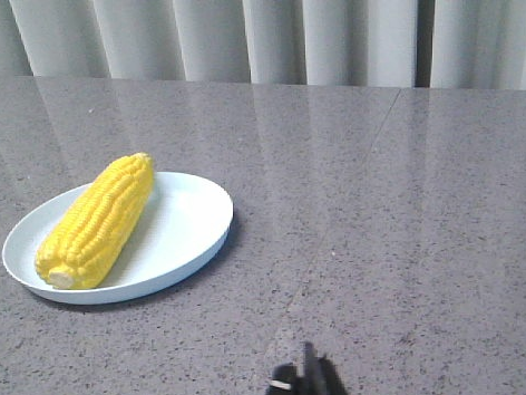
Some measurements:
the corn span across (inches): 2.0
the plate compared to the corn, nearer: corn
